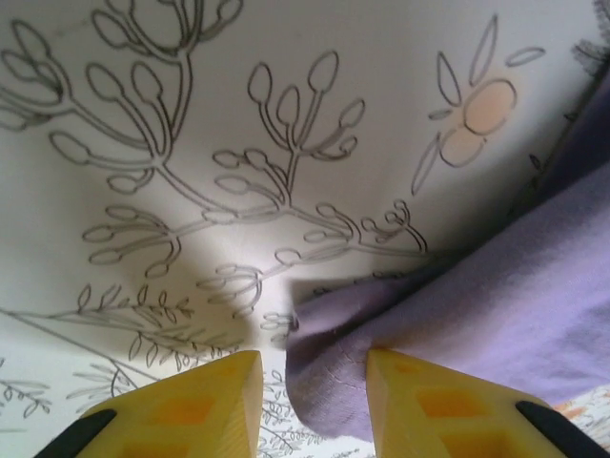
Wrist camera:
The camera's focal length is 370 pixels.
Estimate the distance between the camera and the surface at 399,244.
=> About 8.5 centimetres.
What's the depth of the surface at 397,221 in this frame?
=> About 8.0 centimetres.
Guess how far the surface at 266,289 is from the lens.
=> About 8.4 centimetres.
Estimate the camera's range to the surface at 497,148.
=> About 7.3 centimetres.
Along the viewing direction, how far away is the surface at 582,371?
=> About 14.5 centimetres.
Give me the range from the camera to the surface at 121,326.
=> About 8.0 centimetres.
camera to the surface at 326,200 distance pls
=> About 7.1 centimetres.
